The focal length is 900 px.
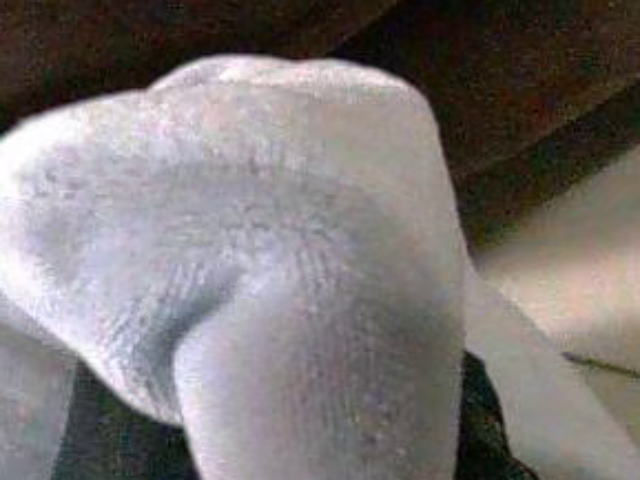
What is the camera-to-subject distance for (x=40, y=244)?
5.9 centimetres

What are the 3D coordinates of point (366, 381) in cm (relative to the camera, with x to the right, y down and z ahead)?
(0.3, 0.9, 5.7)

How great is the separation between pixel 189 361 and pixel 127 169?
1.3 centimetres

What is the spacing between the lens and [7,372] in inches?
3.66

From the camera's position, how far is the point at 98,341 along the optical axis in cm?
6.0

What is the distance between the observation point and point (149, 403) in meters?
0.06

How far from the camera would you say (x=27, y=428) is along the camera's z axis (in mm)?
91

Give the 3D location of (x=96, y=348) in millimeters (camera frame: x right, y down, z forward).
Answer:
(-15, 8, 61)

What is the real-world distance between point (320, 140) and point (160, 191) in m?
0.01

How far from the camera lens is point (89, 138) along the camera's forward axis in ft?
0.19

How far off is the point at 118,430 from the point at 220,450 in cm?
1.2

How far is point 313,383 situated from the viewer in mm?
56

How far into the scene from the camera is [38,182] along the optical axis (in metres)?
0.06

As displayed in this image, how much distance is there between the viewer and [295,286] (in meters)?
0.06

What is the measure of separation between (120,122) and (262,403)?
21 millimetres

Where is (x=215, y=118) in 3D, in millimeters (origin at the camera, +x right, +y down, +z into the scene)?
(-7, -8, 60)
